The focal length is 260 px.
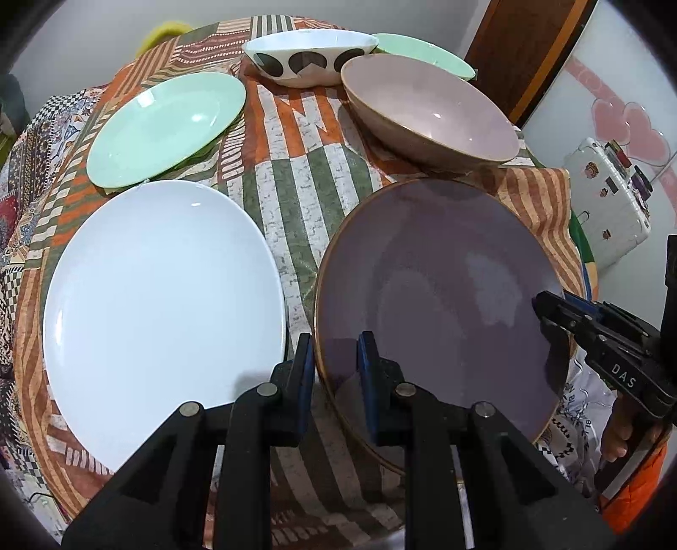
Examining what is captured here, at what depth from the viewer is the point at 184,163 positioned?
17.1cm

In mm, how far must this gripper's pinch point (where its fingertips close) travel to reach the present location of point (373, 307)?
25

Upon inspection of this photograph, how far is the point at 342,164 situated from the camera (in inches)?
6.29

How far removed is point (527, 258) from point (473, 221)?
0.057 meters

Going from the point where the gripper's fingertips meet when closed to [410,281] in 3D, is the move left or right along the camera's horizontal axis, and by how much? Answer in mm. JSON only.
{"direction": "right", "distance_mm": 41}

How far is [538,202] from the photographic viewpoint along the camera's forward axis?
0.612ft

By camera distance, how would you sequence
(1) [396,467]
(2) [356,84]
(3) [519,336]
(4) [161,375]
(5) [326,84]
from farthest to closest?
(5) [326,84], (2) [356,84], (3) [519,336], (4) [161,375], (1) [396,467]

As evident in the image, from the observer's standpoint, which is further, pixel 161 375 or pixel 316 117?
pixel 316 117

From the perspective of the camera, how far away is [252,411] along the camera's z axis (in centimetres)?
6.5

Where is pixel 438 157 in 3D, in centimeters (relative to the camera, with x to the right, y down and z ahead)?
(6.4, -7.5, 14.8)

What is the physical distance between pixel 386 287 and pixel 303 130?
0.121 meters

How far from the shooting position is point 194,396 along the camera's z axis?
11.2 cm

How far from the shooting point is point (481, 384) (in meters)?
0.128

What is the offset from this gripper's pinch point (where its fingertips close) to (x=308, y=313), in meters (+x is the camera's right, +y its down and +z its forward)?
(-0.016, -0.014, 0.004)

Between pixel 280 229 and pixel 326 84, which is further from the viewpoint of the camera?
pixel 326 84

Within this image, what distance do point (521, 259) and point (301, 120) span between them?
0.637ft

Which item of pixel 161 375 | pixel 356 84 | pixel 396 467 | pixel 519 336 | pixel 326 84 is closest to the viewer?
pixel 396 467

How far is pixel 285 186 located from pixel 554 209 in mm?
250

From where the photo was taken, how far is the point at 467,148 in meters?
0.195

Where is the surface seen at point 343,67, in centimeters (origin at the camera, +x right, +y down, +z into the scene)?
(0.3, -16.2, 15.7)

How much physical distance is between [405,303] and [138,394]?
0.555ft

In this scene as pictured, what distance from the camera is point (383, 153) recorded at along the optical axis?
0.583 ft

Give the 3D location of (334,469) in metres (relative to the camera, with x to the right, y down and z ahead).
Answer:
(-0.003, 0.104, 0.110)

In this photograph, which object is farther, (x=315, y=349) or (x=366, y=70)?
(x=366, y=70)

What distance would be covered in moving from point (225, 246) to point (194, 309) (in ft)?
0.136

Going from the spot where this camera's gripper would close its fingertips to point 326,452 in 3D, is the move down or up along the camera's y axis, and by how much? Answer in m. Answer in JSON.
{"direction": "down", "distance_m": 0.058}

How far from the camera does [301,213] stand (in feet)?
0.498
